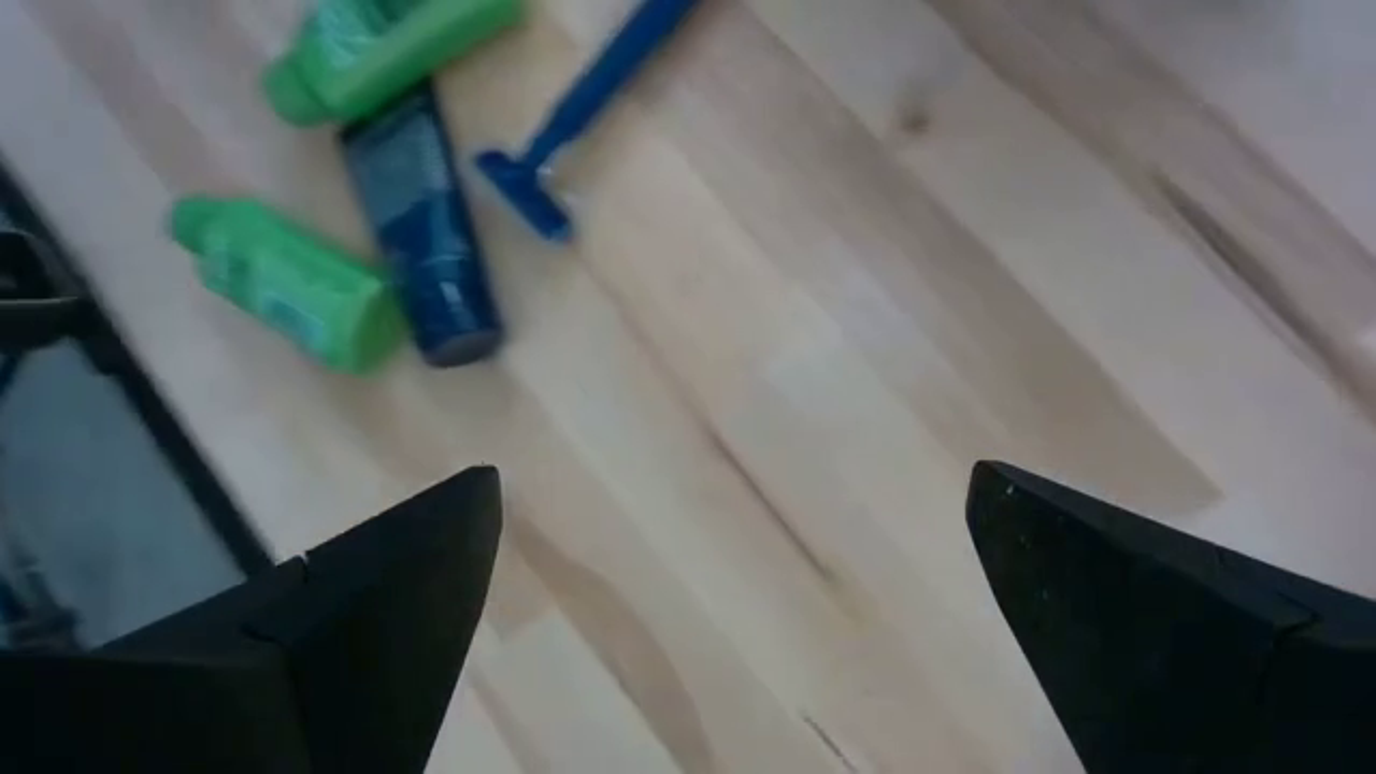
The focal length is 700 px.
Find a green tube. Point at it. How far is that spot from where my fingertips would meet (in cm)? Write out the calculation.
Where the fingertips would meet: at (751, 503), depth ≈ 10.9 cm
Green tube: at (289, 278), depth ≈ 23.7 cm
Ahead = object depth - fingertip depth = 23.7 - 10.9 = 12.8 cm
Right of the fingertips ≈ -14.5 cm
Down from the fingertips ≈ -5.4 cm
Distance = √(ahead² + right² + down²) = √(12.8² + (-14.5)² + (-5.4)²) = 20.1 cm
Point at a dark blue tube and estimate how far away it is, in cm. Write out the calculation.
Pixel: (398, 151)
Opposite edges: (380, 243), (468, 217)
Span in the image = √((468 - 380)² + (243 - 217)²) = 92 px
True span ≈ 3.0 cm
Distance = focal length × true span / span in the image = 700 × 3.0 / 92 = 22.8 cm
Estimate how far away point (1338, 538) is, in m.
0.167
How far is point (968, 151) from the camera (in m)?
0.187
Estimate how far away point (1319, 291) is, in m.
0.164
